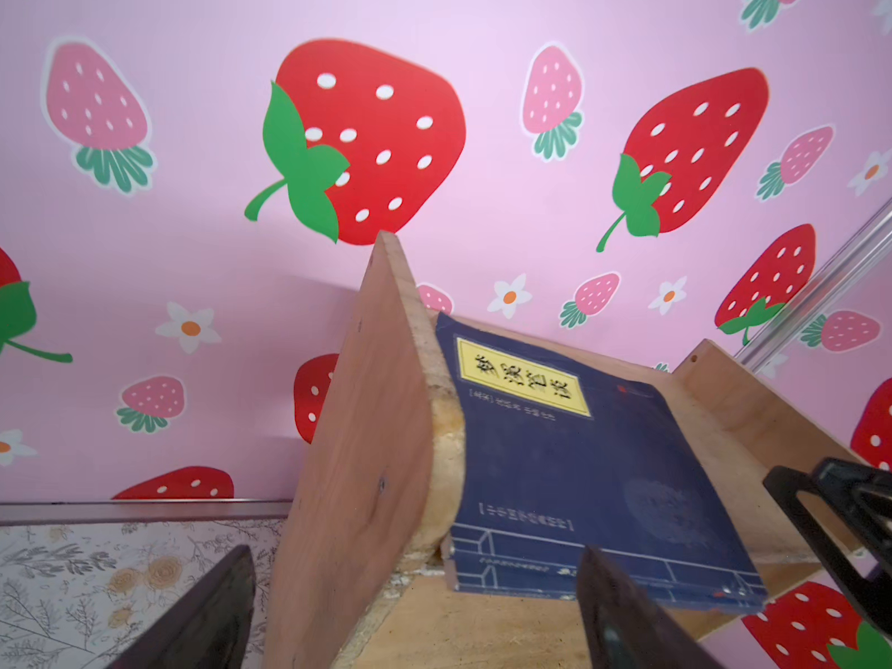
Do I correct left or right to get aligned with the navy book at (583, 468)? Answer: Right.
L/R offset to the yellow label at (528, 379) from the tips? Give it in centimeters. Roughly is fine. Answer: 7 centimeters right.
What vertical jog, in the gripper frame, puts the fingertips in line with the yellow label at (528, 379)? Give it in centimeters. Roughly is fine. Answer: 3 centimeters down.
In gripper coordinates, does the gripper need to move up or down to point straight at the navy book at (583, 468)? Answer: Down.
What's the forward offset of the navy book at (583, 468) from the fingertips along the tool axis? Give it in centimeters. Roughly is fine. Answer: ~9 centimeters.
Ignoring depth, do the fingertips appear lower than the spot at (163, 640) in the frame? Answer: No.
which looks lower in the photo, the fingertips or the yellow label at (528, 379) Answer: The fingertips.
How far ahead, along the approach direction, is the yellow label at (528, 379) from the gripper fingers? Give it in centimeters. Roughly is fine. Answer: ~14 centimeters.
